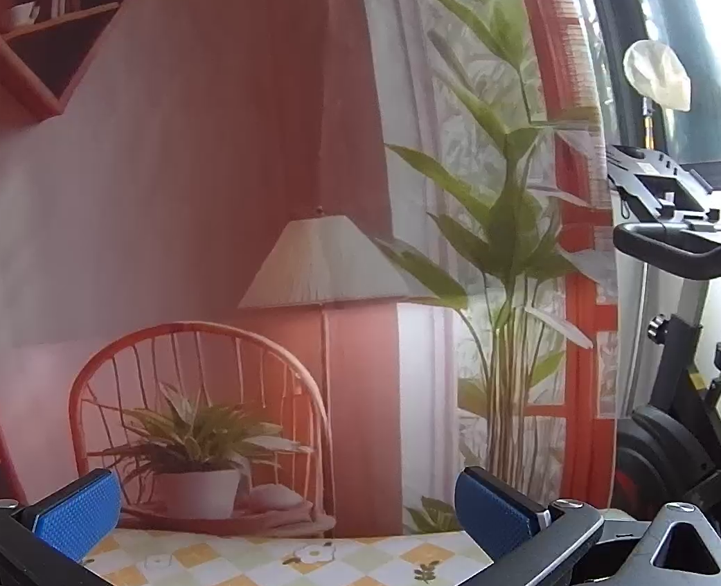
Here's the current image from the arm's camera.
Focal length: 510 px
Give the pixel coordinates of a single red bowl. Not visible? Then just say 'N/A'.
N/A
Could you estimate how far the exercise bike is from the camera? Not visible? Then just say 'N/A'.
77.9 cm
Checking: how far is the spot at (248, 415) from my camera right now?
76.3 cm
